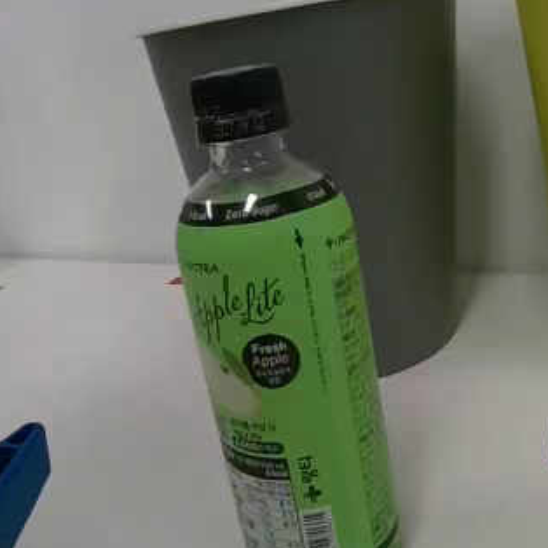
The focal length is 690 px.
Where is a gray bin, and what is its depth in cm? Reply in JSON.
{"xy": [377, 98], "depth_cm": 37.1}
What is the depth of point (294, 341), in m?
0.221
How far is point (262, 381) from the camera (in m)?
0.225
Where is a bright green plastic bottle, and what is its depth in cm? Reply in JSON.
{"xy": [269, 264], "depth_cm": 21.3}
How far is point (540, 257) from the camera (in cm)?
53.8
